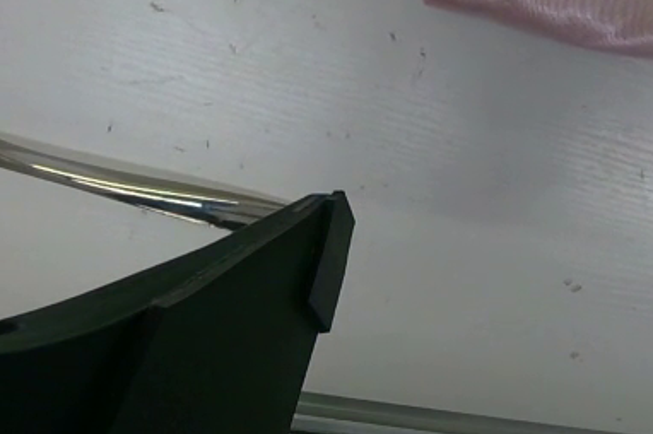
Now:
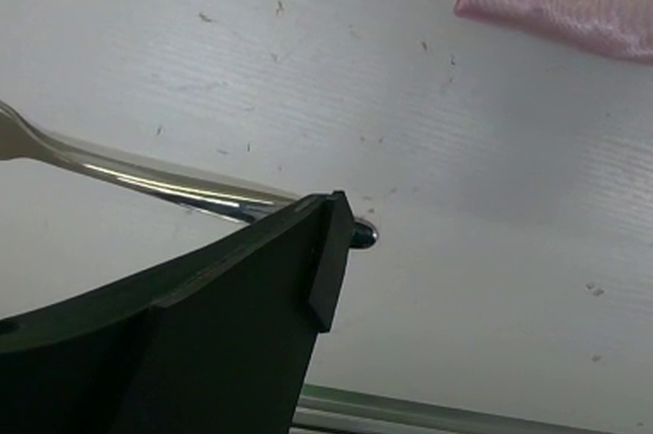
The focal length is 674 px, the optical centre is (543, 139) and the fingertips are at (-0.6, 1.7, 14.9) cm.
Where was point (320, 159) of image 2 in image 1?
[284, 156]
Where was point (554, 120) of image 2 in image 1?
[529, 113]
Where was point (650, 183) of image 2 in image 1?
[629, 177]
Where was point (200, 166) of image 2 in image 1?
[157, 165]
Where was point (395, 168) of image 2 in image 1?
[364, 164]
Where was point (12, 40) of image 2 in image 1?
out of view
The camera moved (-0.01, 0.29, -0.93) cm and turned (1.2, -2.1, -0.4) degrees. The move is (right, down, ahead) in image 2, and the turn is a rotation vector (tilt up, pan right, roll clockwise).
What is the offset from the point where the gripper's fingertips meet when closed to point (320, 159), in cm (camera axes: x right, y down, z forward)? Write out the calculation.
In image 1: (284, 156)
Lens distortion: small
With the camera's turn undone = (284, 156) rotated by (-1.2, 2.1, 0.4) degrees = (312, 168)
Disparity in y = 168 - 159 = 9 px, too small to triangulate
Depth: about 25.9 cm
Right of the camera = (x - centre x) * depth / focal length = (320 - 543) * 25.9 / 674 = -8.6 cm
Down from the camera = (y - centre y) * depth / focal length = (159 - 139) * 25.9 / 674 = 0.8 cm
From the fingertips = (right, down, depth) - fingertips = (-8.6, 0.8, 25.9) - (-0.6, 1.7, 14.9) = (-8.0, -0.9, 11.0) cm
Would the fingertips close on that exact spot? no
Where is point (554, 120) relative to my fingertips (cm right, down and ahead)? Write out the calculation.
In image 1: (529, 113)
Lens distortion: small
With the camera's turn undone = (529, 113) rotated by (-1.2, 2.1, 0.4) degrees = (554, 127)
Disparity in y = 127 - 120 = 7 px, too small to triangulate
Depth: about 26.1 cm
Right of the camera = (x - centre x) * depth / focal length = (554 - 543) * 26.1 / 674 = 0.4 cm
Down from the camera = (y - centre y) * depth / focal length = (120 - 139) * 26.1 / 674 = -0.7 cm
From the fingertips = (right, down, depth) - fingertips = (0.4, -0.7, 26.1) - (-0.6, 1.7, 14.9) = (1.0, -2.4, 11.2) cm
Would the fingertips close on that exact spot? no
